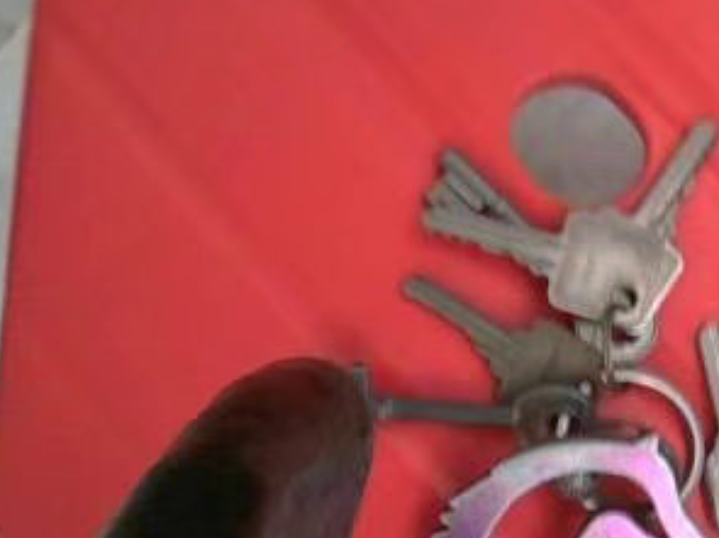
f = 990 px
**Question:** Find the depth of the keys @ (583, 354).
**Answer:** 18.8 centimetres

**Question:** Find the depth of the spot at (717, 76).
**Answer:** 19.9 centimetres

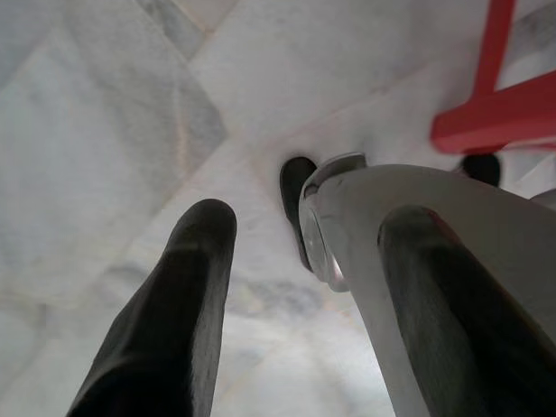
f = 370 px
**Question:** Find the depth of the marble floor @ (97, 109).
**Answer:** 59.9 centimetres

**Question:** Find the depth of the spot at (309, 20).
**Answer:** 55.7 centimetres

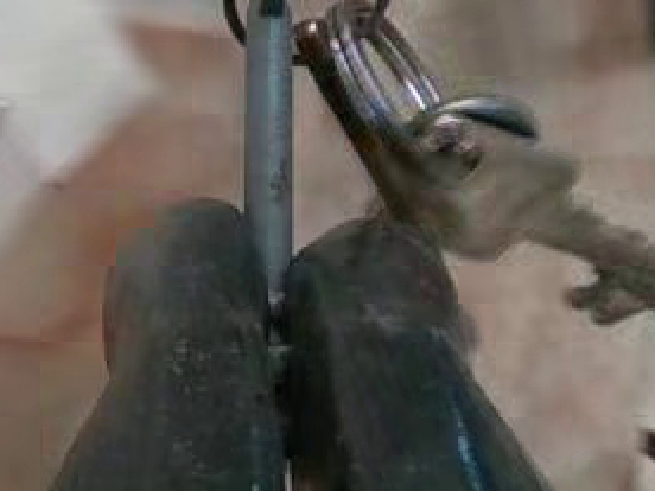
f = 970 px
**Question:** Find the depth of the keys @ (430, 136).
**Answer:** 11.1 centimetres

**Question:** Find the depth of the spot at (485, 451).
**Answer:** 6.4 centimetres

